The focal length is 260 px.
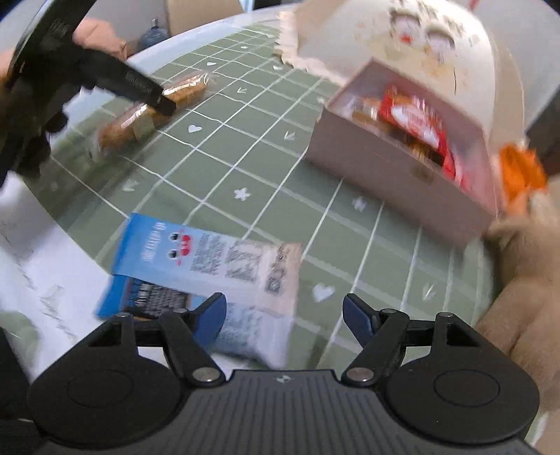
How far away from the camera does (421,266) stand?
0.727 ft

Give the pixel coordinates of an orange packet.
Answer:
[522,172]

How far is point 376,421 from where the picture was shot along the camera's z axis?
40 mm

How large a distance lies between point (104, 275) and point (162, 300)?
0.06 m

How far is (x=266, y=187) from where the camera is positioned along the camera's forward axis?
0.773 feet

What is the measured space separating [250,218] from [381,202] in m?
0.13

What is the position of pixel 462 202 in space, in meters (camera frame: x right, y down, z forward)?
(0.165, -0.030, 0.197)

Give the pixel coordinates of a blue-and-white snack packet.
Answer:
[210, 259]

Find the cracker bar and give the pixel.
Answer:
(147, 112)

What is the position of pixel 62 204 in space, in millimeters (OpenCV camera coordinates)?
(-219, -31, 190)

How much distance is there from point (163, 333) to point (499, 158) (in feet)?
1.72

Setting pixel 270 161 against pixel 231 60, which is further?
pixel 231 60

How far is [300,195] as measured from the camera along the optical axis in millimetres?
237

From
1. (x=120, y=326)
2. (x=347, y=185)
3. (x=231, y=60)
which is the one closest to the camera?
(x=120, y=326)

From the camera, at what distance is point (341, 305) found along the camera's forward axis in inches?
7.61

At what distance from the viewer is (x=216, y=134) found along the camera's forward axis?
0.26 metres

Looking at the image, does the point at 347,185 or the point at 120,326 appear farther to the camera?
the point at 347,185

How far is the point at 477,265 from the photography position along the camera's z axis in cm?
23.3

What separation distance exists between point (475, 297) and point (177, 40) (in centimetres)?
65.2

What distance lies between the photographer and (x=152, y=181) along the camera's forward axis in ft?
0.72
